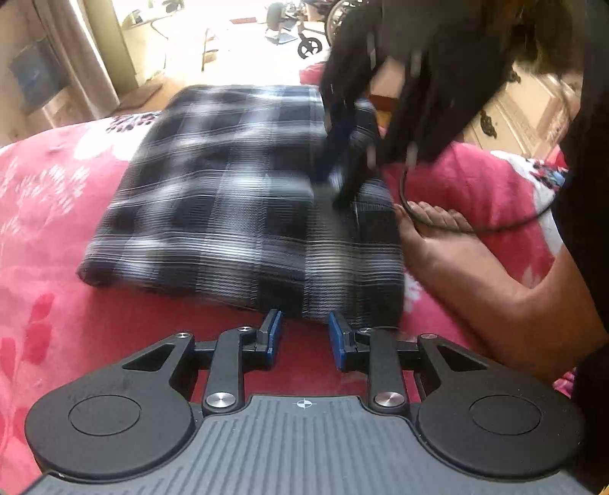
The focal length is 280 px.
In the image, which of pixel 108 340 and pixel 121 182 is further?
pixel 121 182

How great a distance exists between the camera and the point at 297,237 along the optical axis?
16.6 centimetres

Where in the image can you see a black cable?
(456, 227)

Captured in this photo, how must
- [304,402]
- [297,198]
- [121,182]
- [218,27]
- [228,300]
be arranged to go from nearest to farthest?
[304,402] < [228,300] < [297,198] < [121,182] < [218,27]

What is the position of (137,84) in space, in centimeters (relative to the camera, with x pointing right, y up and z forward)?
(-106.9, 105.1, 138.9)

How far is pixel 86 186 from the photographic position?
0.24 metres

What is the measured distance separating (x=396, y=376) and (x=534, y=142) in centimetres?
63.7

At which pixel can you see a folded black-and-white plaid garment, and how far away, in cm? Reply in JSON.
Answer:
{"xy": [243, 198], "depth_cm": 18.1}

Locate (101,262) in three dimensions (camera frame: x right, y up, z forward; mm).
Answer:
(-137, -10, 159)

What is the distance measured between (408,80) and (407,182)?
0.12 metres

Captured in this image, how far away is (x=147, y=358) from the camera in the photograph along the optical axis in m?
0.07

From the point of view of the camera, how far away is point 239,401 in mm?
60

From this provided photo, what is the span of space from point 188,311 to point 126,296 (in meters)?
0.05

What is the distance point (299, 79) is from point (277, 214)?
4.295 ft

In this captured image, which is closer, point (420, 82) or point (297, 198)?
point (420, 82)

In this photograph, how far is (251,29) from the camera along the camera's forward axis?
1.91 metres

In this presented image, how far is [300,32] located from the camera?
4.053 ft

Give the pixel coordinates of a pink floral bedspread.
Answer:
(57,213)

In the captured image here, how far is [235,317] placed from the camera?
17.0cm

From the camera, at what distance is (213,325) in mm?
168
